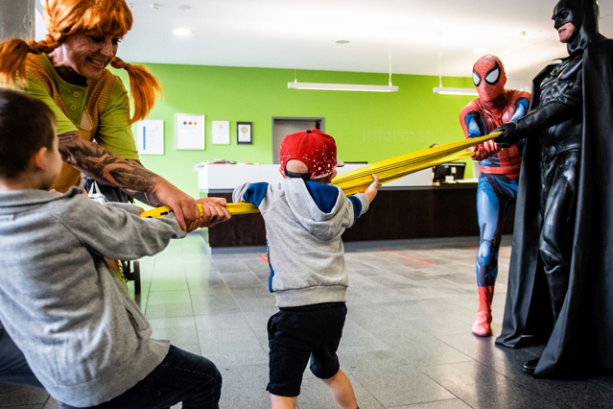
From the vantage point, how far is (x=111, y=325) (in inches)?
47.8

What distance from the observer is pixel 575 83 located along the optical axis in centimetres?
274

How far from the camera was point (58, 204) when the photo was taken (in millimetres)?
1153

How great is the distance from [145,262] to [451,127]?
8.54m

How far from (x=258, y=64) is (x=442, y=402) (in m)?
10.2

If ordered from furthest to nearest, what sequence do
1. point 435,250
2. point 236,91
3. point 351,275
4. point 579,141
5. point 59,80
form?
1. point 236,91
2. point 435,250
3. point 351,275
4. point 579,141
5. point 59,80

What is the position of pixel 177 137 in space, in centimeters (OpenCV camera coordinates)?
(-262, -136, 1140)

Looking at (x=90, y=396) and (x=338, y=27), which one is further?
(x=338, y=27)

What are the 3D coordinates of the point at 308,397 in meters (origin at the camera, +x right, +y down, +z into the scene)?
(0.01, 0.86, 2.46)

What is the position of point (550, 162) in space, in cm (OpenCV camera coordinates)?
(127, -22, 288)

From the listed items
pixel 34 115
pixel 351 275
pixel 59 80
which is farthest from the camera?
pixel 351 275

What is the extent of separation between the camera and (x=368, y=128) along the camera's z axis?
12.6 metres

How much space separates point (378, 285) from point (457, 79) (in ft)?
31.5

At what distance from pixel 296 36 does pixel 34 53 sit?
8.38 m

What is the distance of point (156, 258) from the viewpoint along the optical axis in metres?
7.51

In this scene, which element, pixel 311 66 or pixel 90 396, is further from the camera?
pixel 311 66

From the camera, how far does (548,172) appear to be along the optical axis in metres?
2.89

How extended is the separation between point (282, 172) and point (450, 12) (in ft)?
24.8

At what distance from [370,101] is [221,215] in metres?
11.3

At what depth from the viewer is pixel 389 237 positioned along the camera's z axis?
29.6 ft

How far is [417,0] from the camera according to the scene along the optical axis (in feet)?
26.1

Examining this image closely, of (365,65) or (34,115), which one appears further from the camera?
(365,65)

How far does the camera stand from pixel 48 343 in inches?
46.7
